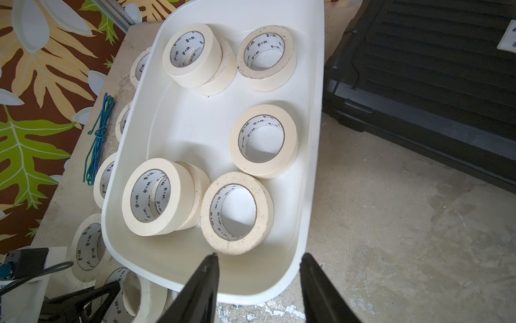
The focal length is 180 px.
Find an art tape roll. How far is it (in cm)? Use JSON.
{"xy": [266, 54], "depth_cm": 38.5}
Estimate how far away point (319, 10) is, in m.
0.27
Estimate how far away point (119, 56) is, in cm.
55.5
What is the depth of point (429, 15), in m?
0.23
